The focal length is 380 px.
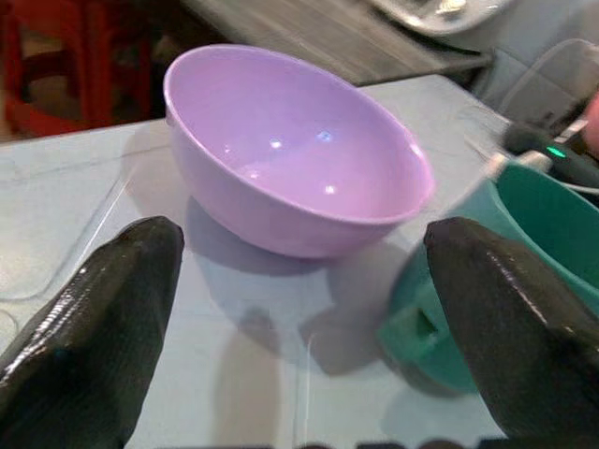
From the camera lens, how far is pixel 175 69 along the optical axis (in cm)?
16.9

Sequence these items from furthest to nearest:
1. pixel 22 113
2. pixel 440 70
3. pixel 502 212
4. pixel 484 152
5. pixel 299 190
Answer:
pixel 22 113 > pixel 440 70 > pixel 484 152 > pixel 299 190 > pixel 502 212

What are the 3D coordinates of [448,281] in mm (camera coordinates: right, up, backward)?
(35, -14, -88)

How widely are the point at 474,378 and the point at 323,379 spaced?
89mm

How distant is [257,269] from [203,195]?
0.154ft

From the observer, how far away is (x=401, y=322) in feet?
0.53

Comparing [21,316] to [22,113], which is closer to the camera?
[21,316]

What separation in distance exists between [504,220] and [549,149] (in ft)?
0.98

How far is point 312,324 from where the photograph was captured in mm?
173

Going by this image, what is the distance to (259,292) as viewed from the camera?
0.573 ft

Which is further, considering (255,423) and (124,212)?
(124,212)

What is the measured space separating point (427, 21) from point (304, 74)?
1.551ft

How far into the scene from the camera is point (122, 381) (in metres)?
0.07

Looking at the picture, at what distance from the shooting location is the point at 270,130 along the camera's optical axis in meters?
0.24

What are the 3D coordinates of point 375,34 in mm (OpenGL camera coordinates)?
(106, 256, -521)

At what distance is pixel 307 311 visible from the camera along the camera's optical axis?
17.7cm

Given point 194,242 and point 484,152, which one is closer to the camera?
point 194,242

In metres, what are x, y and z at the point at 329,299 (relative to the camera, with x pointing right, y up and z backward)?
(0.015, -0.039, -0.186)

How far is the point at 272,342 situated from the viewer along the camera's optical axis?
6.31 inches

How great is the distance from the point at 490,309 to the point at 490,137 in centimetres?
40.3

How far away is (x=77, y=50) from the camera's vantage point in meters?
0.93

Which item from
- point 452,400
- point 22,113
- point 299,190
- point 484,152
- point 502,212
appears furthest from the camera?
point 22,113

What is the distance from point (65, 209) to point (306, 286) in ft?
0.38
